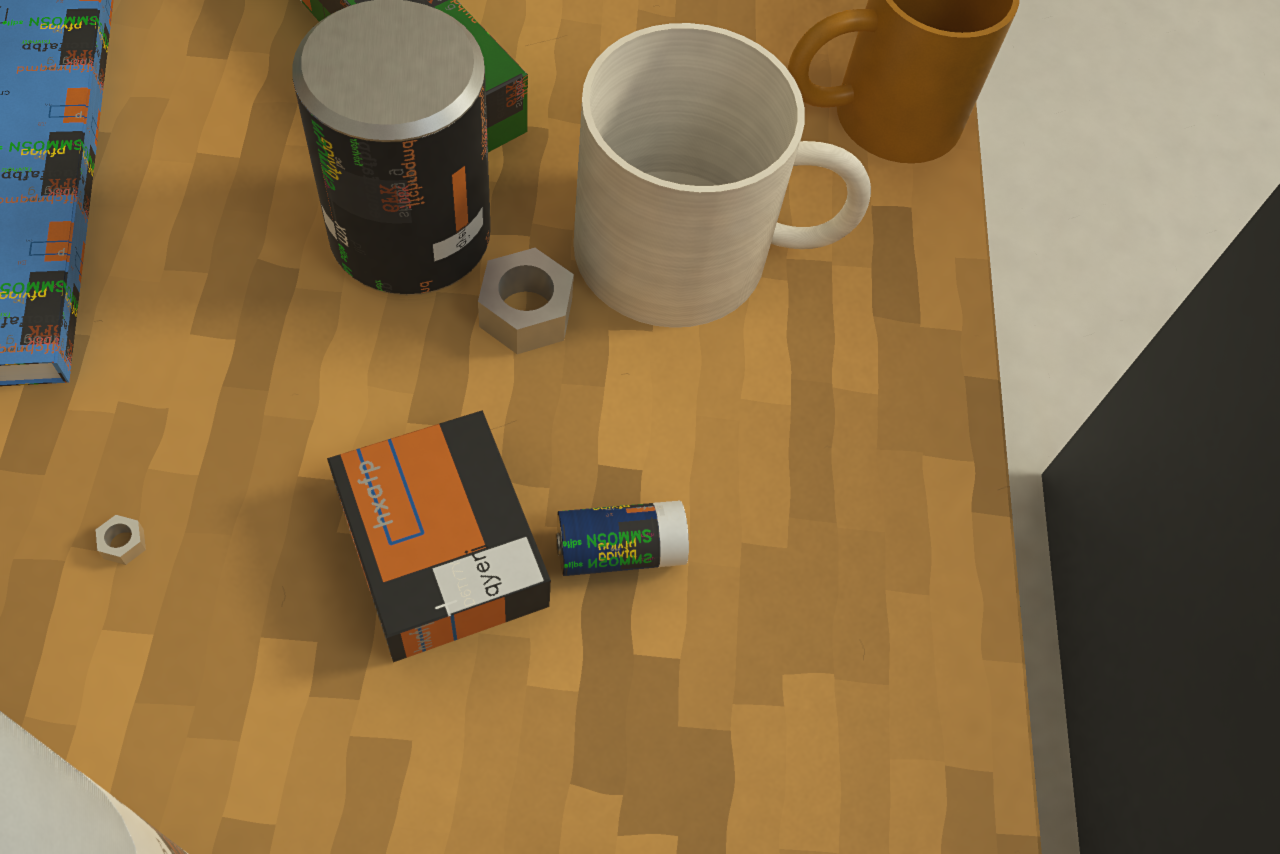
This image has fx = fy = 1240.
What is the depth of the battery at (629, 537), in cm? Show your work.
Actual span ≈ 5.2 cm
Endpoints: (556, 544), (687, 532)
Span in pixels = sqrt((687 - 556)^2 + (544 - 532)^2) = 132 px
Depth = focal length * actual span / span in pixels = 1240 * 5.2 / 132 = 48.8 cm
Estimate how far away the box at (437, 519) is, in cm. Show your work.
Actual span ≈ 8.3 cm
Endpoints: (409, 433), (475, 632)
Span in pixels = sqrt((475 - 409)^2 + (632 - 433)^2) = 210 px
Depth = focal length * actual span / span in pixels = 1240 * 8.3 / 210 = 49.0 cm
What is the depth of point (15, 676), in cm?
46.5
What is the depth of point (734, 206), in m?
0.493
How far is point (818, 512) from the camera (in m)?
0.525
